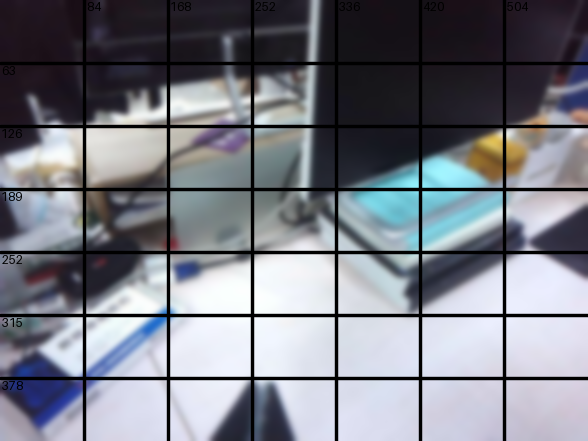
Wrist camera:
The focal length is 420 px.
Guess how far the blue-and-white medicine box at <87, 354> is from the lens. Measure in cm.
49.6 cm.
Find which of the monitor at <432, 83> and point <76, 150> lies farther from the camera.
Point <76, 150>.
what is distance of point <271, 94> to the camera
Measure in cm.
91.3 cm.
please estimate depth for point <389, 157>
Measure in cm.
55.2 cm.
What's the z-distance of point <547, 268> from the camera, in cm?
70.3 cm.
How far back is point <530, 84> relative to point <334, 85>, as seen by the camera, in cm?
24.4 cm.
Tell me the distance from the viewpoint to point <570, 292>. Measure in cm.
65.8 cm.
